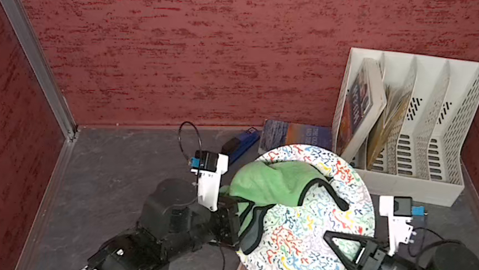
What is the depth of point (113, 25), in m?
1.00
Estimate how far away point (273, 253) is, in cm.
69.9
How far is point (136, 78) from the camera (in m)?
1.13
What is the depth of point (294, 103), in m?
1.20
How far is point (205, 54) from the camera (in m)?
1.06
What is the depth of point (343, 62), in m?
1.08
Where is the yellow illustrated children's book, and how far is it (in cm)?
(394, 110), 95.9 cm
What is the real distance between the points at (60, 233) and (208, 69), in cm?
58.1
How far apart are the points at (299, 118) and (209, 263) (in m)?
0.54
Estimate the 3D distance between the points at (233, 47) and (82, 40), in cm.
39.4
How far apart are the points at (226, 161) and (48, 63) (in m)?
0.72
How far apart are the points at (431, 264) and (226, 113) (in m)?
0.82
